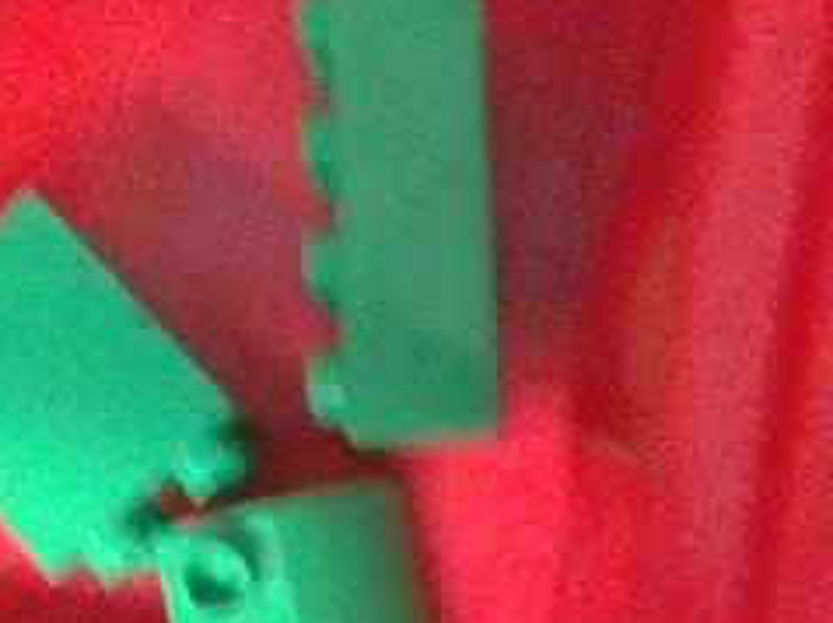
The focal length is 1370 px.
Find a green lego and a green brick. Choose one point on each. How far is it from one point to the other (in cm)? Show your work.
Green lego: pixel (22, 362), depth ≈ 17.2 cm
Green brick: pixel (393, 141), depth ≈ 17.1 cm
Gap in the image plane ≈ 5.4 cm
Depth gap = 17.2 - 17.1 = 0.1 cm
Total distance = sqrt(gap in the image plane^2 + depth gap^2) = sqrt(5.4^2 + 0.1^2) = 5.4 cm
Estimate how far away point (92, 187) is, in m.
0.205
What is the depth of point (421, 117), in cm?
17.1
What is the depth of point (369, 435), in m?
0.169
